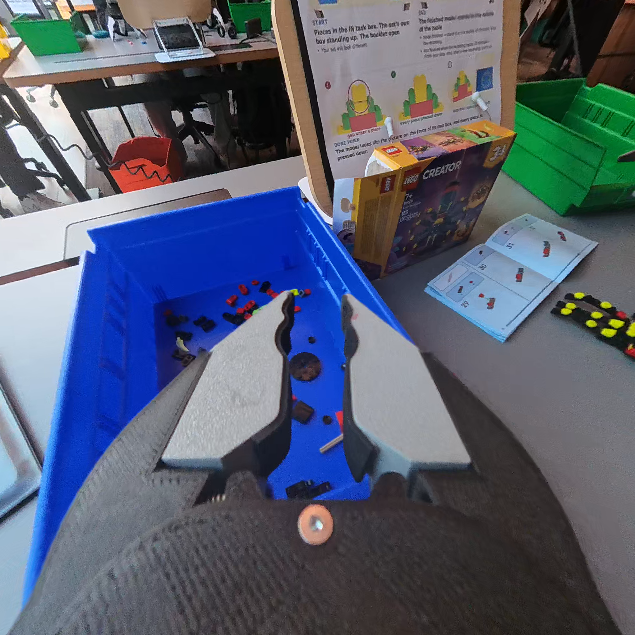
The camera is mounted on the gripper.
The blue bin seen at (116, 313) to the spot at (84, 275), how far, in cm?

3.9 cm

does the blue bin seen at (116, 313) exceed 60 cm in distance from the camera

no

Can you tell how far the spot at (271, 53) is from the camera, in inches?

51.6 in

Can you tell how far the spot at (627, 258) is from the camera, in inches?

15.4 in

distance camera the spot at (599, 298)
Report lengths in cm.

34.6 cm

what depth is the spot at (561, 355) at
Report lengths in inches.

11.7 in

